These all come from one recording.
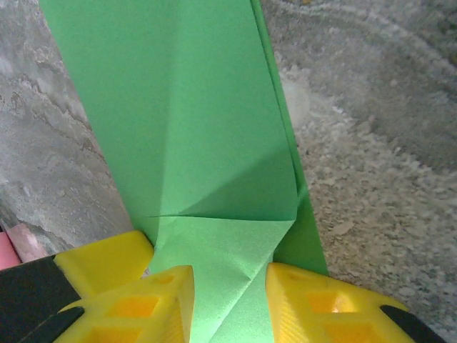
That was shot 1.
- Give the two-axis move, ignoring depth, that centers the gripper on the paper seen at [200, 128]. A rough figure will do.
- left: 0 inches, up: 2 inches
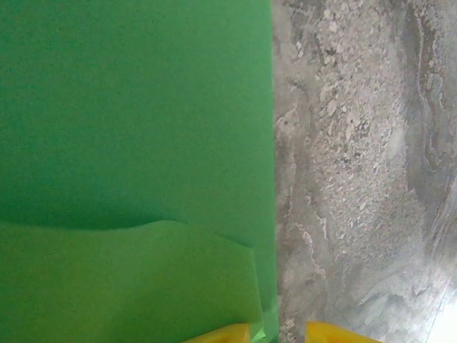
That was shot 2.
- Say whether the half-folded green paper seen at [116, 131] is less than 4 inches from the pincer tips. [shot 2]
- yes
